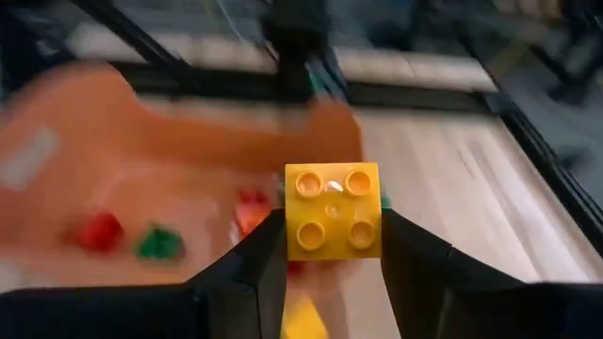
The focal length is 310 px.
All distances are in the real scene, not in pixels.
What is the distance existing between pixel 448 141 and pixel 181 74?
0.399 metres

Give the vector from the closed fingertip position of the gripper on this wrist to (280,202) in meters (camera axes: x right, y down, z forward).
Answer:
(-0.041, 0.019, 0.234)

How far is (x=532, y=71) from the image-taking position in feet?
8.391

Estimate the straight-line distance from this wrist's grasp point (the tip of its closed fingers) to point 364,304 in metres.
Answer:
0.215

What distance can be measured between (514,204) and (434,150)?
124 millimetres

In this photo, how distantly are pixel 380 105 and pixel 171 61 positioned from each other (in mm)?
311

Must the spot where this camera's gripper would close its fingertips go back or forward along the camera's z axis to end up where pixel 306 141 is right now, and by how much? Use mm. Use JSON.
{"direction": "forward", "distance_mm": 216}

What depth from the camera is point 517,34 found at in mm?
2934

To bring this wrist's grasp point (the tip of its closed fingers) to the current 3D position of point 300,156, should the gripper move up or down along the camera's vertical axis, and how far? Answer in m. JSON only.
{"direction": "up", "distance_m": 0.033}

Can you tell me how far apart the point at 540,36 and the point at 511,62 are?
0.665 meters

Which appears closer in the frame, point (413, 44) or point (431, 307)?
point (431, 307)

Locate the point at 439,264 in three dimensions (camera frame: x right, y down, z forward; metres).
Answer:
(0.029, 0.020, 0.066)

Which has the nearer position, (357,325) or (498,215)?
(357,325)

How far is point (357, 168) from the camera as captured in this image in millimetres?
101

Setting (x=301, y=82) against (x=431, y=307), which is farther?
(x=301, y=82)

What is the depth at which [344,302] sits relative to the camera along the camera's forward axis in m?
0.288

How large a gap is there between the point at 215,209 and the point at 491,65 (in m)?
2.881

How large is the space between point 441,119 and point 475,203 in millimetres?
167

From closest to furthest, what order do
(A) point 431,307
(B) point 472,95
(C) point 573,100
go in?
1. (A) point 431,307
2. (B) point 472,95
3. (C) point 573,100

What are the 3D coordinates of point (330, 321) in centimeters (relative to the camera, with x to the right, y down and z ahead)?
(2.1, 13.7, 27.5)

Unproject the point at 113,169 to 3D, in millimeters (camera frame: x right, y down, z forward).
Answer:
(-214, 0, 334)

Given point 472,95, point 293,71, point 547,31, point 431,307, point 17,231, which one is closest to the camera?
point 431,307

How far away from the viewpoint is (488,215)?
379 millimetres

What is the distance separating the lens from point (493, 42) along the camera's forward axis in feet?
9.298

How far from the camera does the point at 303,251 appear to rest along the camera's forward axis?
9.7 centimetres

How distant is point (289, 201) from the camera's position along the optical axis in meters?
0.101

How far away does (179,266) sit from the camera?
287 mm
